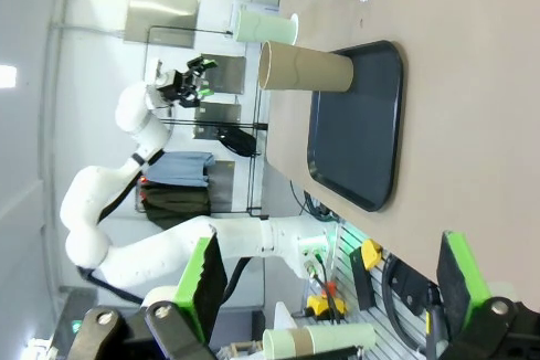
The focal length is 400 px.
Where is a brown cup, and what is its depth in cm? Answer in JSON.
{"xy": [287, 66], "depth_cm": 64.8}
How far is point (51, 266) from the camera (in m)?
3.516
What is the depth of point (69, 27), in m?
3.682
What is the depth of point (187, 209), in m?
4.043
